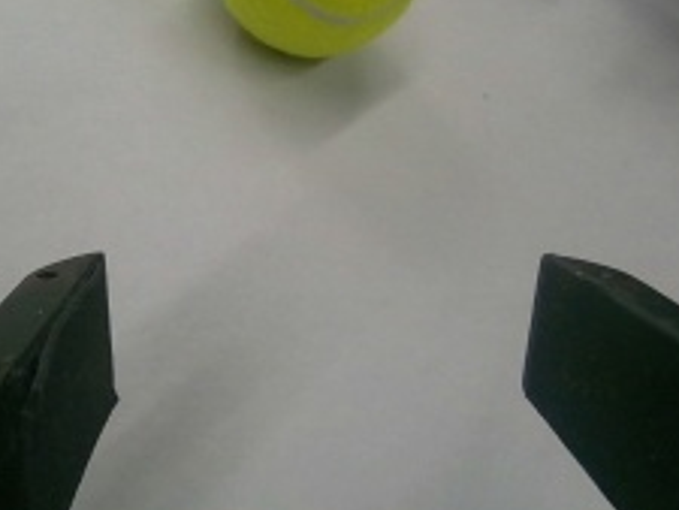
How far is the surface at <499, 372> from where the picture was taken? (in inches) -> 7.5
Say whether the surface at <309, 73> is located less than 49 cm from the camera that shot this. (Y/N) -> Y
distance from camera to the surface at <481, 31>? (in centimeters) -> 27.6
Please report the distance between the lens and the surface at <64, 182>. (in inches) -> 6.5
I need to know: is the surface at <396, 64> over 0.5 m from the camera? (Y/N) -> N
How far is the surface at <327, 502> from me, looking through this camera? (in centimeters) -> 15.0
